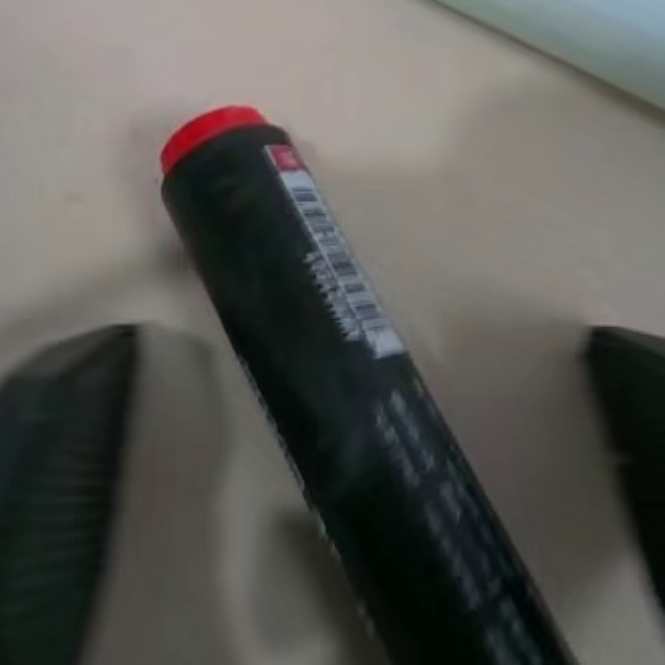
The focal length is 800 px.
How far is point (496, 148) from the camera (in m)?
0.12
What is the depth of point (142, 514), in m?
0.10
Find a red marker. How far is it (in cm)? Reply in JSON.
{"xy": [357, 470], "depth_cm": 8.3}
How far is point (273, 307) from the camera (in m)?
0.09
